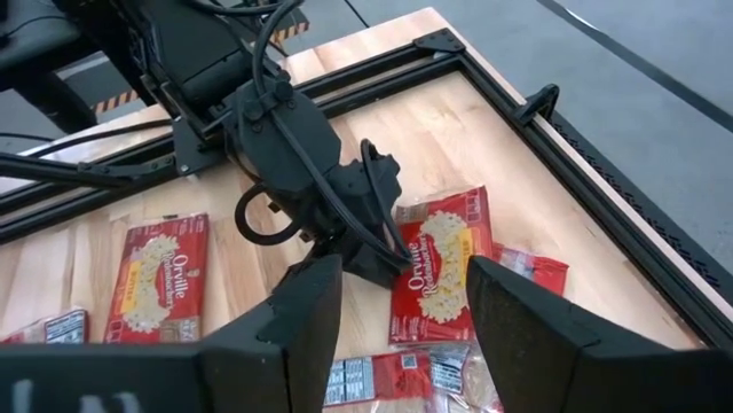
(1) Need depth of the spot at pixel (655,113) from the camera.
Solution: 153.6 centimetres.
(2) What is the depth value of the spot at pixel (372,244)?
Solution: 28.4 centimetres.
(3) Please report the distance between the lens and the spot at pixel (598,231).
Solution: 39.0 centimetres.
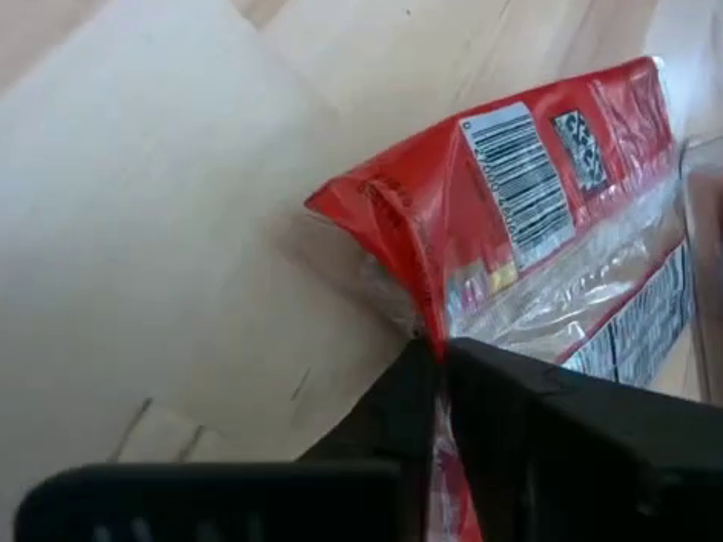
(4) Need depth of the spot at pixel (706,111) from the camera.
Solution: 22.8 centimetres.
(5) What is the depth value of the spot at pixel (312,267)?
Solution: 9.4 centimetres.
(6) Please report the distance between the lens and the spot at pixel (229,125).
Solution: 8.5 centimetres.
